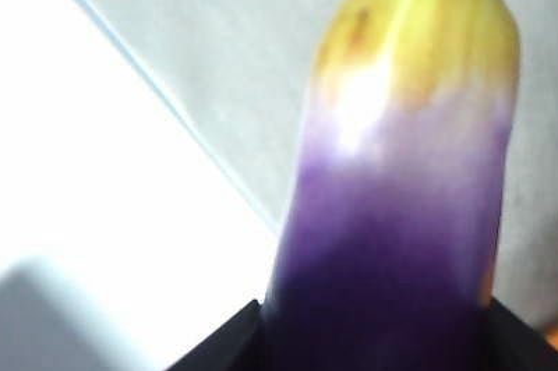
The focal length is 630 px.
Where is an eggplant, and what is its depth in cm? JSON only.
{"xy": [377, 299], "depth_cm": 8.8}
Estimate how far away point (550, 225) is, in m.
0.202
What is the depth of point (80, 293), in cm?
29.3
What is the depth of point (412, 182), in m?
0.088
